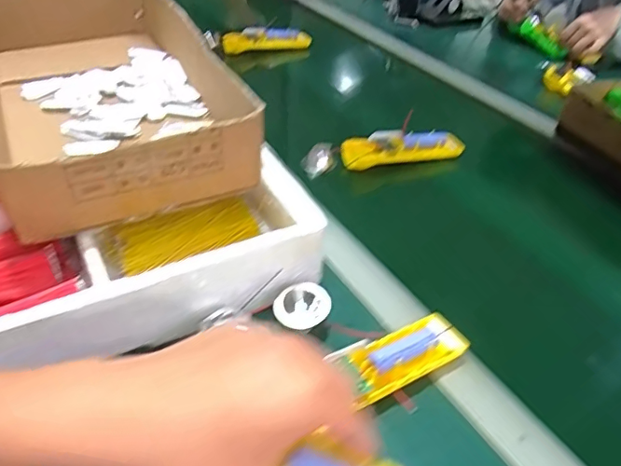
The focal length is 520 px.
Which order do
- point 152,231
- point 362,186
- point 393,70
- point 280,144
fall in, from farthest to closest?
point 280,144 → point 393,70 → point 362,186 → point 152,231

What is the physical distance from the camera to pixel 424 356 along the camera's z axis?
42.4 centimetres

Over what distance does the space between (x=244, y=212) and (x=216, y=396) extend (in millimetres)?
321

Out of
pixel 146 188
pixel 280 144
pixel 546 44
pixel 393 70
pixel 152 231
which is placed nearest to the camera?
pixel 146 188

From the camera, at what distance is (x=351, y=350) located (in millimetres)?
416

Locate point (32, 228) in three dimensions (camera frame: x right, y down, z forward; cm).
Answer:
(-22.3, -0.3, 41.5)

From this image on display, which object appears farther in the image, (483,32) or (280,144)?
(280,144)

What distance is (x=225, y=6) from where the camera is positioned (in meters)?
1.642

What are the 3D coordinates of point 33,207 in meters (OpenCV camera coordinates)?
(-0.216, -0.020, 0.405)

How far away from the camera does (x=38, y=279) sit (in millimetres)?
424

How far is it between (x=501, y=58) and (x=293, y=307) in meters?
0.954

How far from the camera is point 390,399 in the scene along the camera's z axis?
41.2 cm

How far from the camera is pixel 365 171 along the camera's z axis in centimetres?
68.7

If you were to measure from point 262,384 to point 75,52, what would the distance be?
0.662 meters

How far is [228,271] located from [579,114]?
54.0 cm

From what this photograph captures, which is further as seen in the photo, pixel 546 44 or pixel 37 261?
pixel 546 44

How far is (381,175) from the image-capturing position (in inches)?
27.40

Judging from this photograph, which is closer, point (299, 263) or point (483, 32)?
point (299, 263)

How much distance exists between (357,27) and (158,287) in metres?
0.931

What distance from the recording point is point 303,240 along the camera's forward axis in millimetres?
455

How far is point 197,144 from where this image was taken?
0.433 metres

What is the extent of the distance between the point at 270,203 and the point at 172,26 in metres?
0.302

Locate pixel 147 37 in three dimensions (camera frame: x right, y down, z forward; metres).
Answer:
(-0.232, -0.279, 0.741)
